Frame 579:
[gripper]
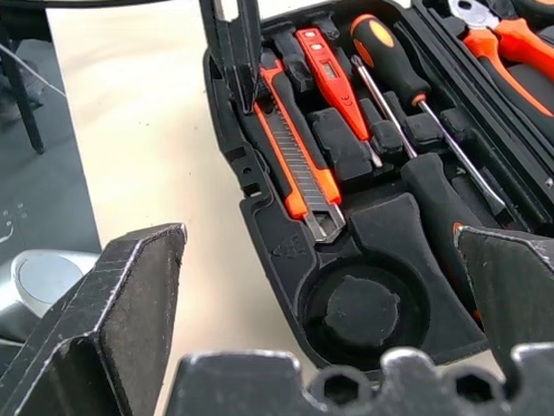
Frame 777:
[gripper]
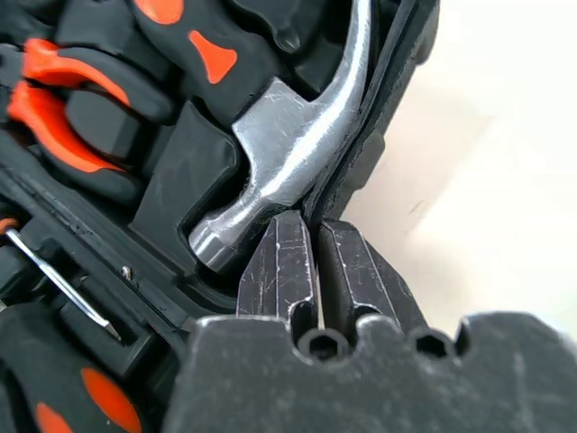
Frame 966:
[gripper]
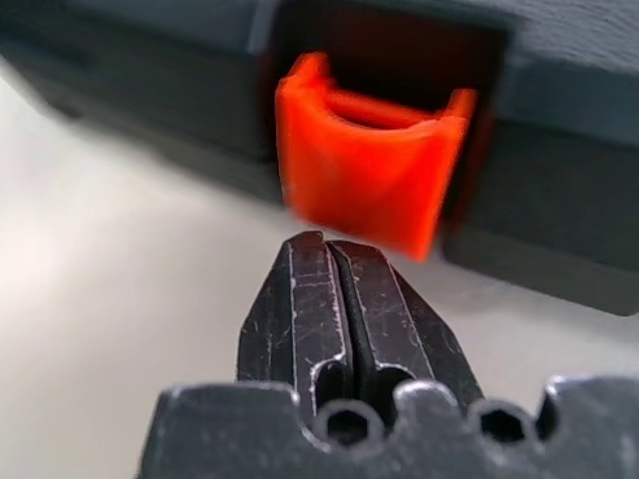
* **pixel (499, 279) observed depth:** 4.2 inches
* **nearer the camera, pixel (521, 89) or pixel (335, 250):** Pixel (521, 89)
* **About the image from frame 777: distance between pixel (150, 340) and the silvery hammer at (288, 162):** 3.4 inches
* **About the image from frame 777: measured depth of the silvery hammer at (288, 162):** 4.0 inches
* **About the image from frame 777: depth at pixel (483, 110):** 6.1 inches
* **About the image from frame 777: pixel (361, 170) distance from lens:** 4.2 inches
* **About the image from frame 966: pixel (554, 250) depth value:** 3.5 inches
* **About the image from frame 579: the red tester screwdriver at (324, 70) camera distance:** 11.0 inches
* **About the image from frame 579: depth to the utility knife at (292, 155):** 9.7 inches
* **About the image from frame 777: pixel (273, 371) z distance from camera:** 1.7 inches
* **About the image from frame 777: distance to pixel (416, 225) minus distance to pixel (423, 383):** 4.1 inches
